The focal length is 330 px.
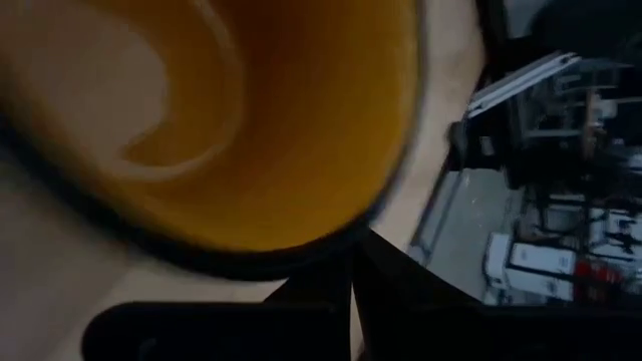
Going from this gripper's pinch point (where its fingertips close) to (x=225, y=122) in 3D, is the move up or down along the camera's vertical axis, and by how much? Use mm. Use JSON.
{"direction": "up", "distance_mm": 47}

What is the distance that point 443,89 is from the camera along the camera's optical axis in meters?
0.374

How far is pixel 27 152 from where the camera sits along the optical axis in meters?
0.108

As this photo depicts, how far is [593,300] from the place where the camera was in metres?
3.062

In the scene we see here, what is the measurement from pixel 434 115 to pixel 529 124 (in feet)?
1.200

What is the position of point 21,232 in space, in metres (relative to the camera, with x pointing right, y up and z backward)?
(-0.102, -0.016, -0.108)

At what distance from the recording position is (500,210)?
370.7cm

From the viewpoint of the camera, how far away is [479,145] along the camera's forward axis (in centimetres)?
59.0

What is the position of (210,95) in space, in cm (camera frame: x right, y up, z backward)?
(-5.1, 3.9, -14.5)

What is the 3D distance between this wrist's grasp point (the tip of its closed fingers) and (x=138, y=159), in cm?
9.0

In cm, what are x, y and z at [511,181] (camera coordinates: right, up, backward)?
(37.6, 0.6, -64.7)

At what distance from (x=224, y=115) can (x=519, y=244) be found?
3.977 metres

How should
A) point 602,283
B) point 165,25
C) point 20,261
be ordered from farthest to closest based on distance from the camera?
point 602,283 → point 165,25 → point 20,261

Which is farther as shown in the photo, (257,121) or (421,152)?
(421,152)

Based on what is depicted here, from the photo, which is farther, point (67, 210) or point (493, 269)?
point (493, 269)

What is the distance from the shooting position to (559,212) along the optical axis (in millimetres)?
3655

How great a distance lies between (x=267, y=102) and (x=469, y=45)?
15.47 inches

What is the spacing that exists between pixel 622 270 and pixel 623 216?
52.9cm

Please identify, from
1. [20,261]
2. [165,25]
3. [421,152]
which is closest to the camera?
[20,261]

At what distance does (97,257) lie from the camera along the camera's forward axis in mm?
126

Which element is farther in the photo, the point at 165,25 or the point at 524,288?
the point at 524,288

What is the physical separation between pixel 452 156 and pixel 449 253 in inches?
103.50

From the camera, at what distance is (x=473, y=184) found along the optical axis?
3.112 meters

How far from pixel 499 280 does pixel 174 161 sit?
13.292 feet

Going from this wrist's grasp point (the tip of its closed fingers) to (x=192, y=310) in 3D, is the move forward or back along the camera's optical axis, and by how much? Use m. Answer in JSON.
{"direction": "back", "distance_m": 0.075}

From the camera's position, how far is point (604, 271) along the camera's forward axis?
3.099 m

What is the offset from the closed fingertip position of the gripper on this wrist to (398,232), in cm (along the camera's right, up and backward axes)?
(6.3, -2.7, -20.4)
